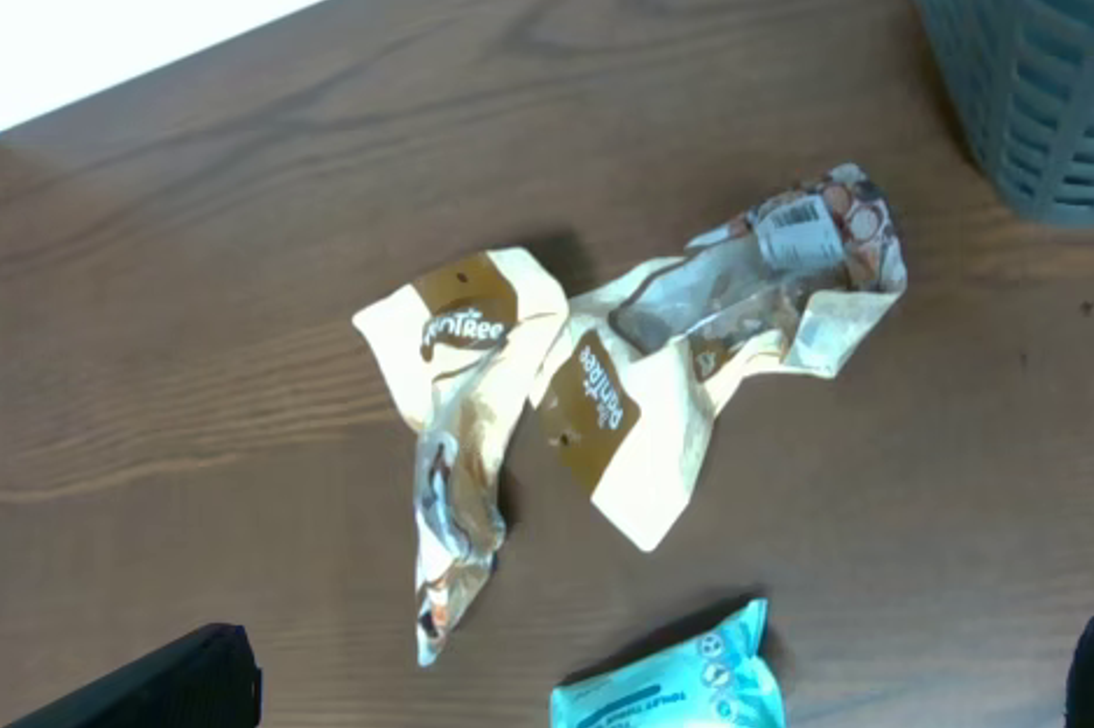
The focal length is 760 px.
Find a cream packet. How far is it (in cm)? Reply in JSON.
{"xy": [766, 304], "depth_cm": 37.6}
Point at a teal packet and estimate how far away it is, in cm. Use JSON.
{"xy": [689, 696], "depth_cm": 33.9}
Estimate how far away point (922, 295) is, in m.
0.393
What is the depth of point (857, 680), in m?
0.362
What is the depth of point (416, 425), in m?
0.456
